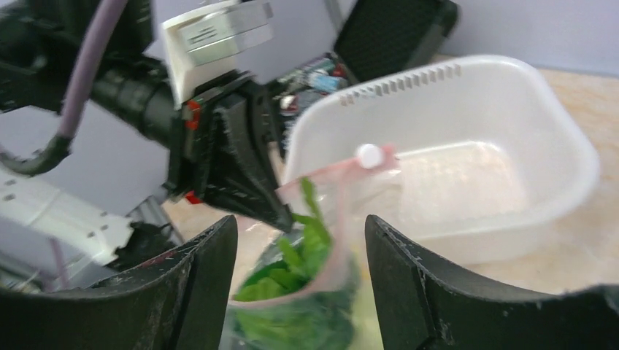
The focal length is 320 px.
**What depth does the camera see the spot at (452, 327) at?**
About 6.1 centimeters

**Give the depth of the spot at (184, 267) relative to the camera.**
About 8.5 centimeters

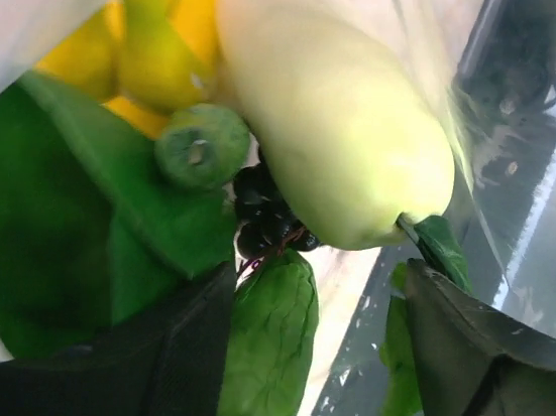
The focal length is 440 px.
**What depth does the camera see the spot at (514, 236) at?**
About 37.3 centimeters

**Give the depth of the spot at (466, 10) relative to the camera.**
About 34.7 centimeters

